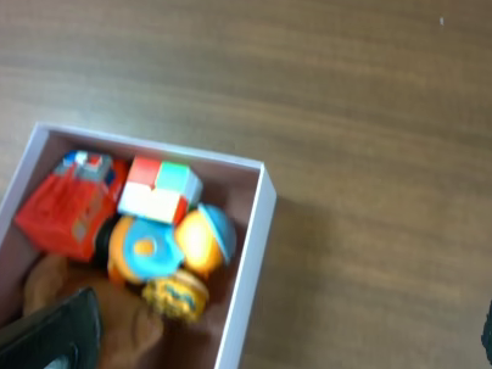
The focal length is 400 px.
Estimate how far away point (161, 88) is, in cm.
42.5
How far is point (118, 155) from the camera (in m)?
0.344
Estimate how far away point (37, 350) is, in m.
0.072
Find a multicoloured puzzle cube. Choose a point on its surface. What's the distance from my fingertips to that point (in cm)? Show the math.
Where the fingertips would meet: pixel (298, 308), depth ≈ 9.5 cm
Multicoloured puzzle cube: pixel (163, 186), depth ≈ 33.3 cm
Ahead = object depth - fingertip depth = 33.3 - 9.5 = 23.8 cm
Right of the fingertips ≈ -11.4 cm
Down from the fingertips ≈ -1.5 cm
Total distance = sqrt(ahead^2 + right^2 + down^2) = sqrt(23.8^2 + (-11.4)^2 + (-1.5)^2) = 26.4 cm
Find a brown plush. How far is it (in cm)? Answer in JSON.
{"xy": [57, 279], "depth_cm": 29.7}
